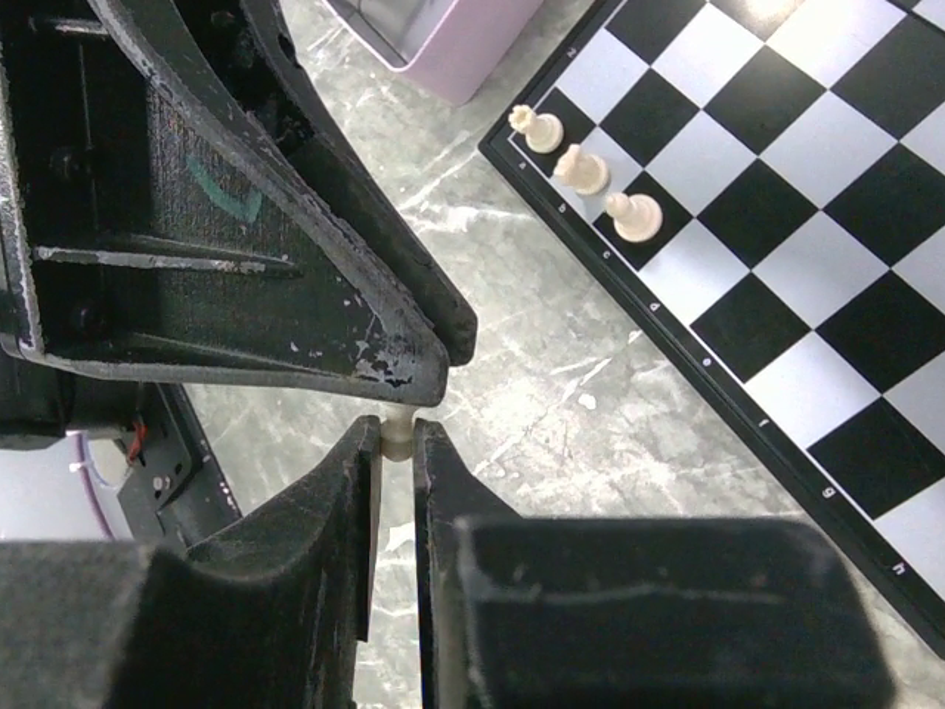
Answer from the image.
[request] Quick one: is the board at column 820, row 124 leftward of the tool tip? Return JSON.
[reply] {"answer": false}
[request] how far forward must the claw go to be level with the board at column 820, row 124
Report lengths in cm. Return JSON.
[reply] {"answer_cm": 13.7}
